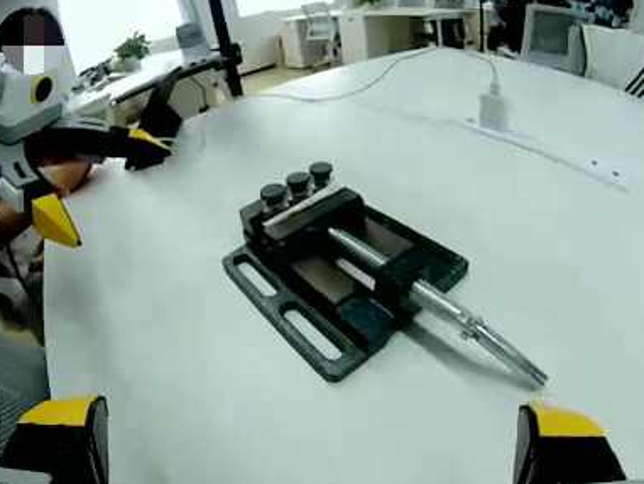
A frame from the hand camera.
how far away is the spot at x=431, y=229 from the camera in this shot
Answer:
The spot at x=431, y=229 sits about 303 millimeters away.
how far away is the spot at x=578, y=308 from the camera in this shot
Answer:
The spot at x=578, y=308 sits about 209 millimeters away.
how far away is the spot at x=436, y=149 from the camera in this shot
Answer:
The spot at x=436, y=149 sits about 423 millimeters away.
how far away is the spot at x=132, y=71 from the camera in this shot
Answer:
The spot at x=132, y=71 sits about 2684 millimeters away.
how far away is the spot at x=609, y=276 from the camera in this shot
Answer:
The spot at x=609, y=276 sits about 223 millimeters away.
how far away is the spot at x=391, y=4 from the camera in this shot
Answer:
The spot at x=391, y=4 sits about 4452 millimeters away.
